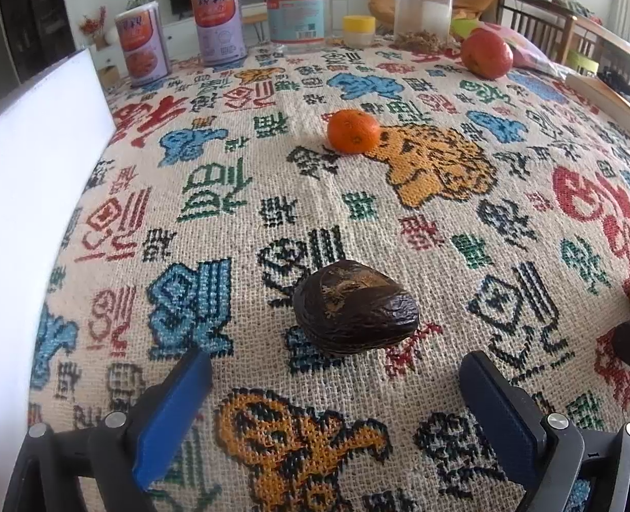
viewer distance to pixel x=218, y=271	14.3 cm
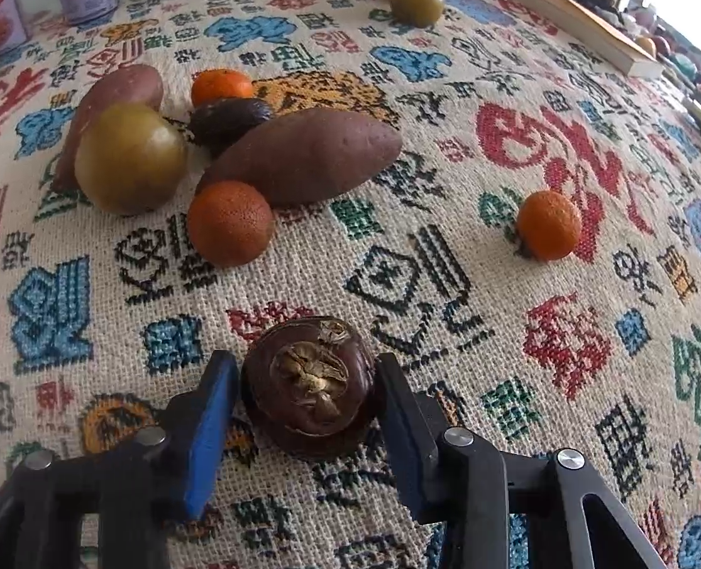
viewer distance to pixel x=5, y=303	12.0 cm
